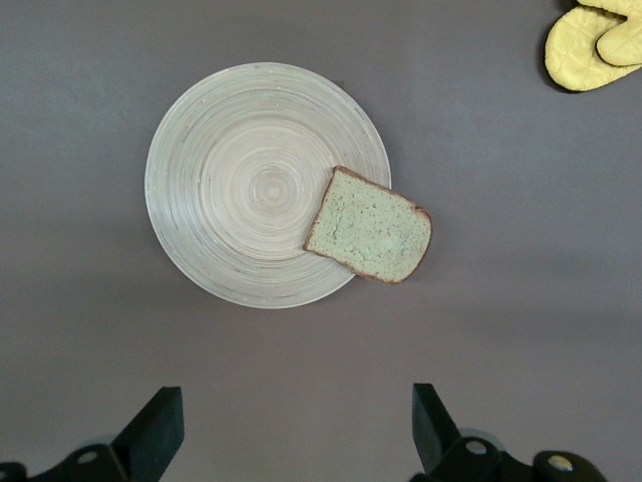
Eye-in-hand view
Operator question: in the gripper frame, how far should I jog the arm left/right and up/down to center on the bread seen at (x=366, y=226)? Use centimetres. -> Move the gripper 6.2 cm right and 5.8 cm up.
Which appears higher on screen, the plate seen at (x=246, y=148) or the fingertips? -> In the image, the plate seen at (x=246, y=148) appears higher than the fingertips.
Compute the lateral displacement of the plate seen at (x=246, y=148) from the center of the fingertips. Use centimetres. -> Looks like 9.0 cm left.
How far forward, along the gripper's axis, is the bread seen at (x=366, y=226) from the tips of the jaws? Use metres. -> It's 0.320 m.
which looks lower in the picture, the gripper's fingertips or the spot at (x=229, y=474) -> The spot at (x=229, y=474) is lower in the picture.
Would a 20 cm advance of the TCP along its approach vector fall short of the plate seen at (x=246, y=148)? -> yes
